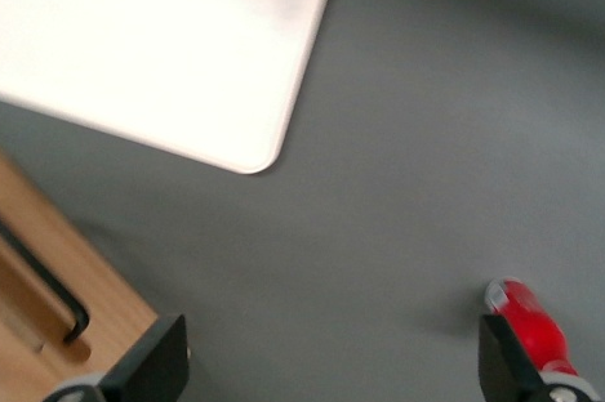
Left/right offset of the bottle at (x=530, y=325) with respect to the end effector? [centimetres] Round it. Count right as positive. 17
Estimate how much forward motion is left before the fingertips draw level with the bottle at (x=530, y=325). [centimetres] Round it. 29
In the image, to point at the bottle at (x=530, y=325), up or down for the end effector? down
